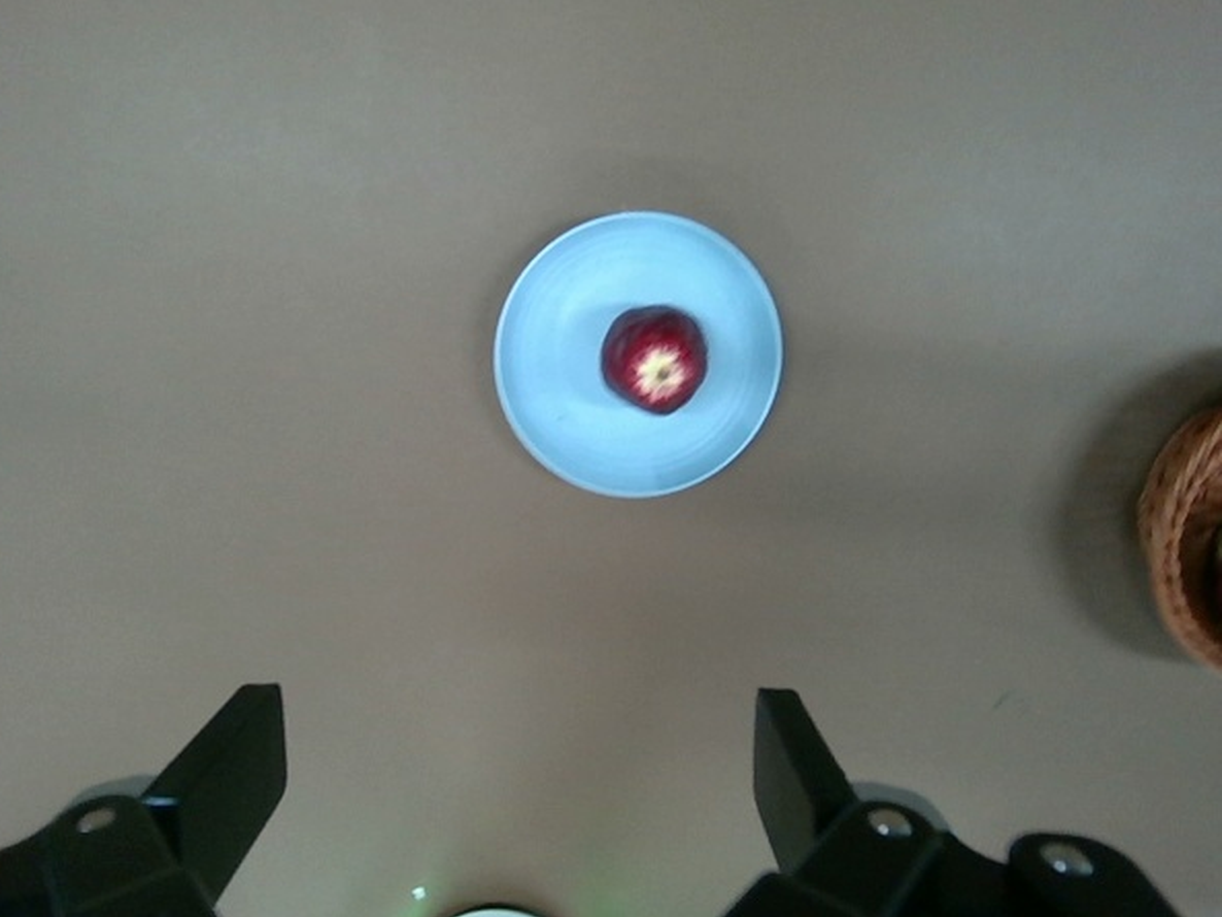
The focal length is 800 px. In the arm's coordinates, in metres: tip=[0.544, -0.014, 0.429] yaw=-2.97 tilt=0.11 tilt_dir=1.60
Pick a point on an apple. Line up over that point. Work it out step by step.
Apple: at (654, 361)
Where the gripper would land: (564, 402)
Offset right in the image ≈ 0.058 m
Offset up in the image ≈ 0.038 m
Image right, in the arm's axes = (cos(yaw), sin(yaw)) = (cos(-2.97), sin(-2.97)) = (-0.985, -0.171)
Image up, in the arm's axes = (-sin(yaw), cos(yaw)) = (0.171, -0.985)
Move = offset right × image right + offset up × image up = 0.058 × (-0.985, -0.171) + 0.038 × (0.171, -0.985) = (-0.051, -0.047) m
Goal = tip + move = (0.544, -0.014) + (-0.051, -0.047) = (0.493, -0.061) m
Length of the move = √((-0.051)² + (-0.047)²) = 0.069 m
Lined up before the move (within 0.02 m)? 0.069 ≥ 0.02, so no
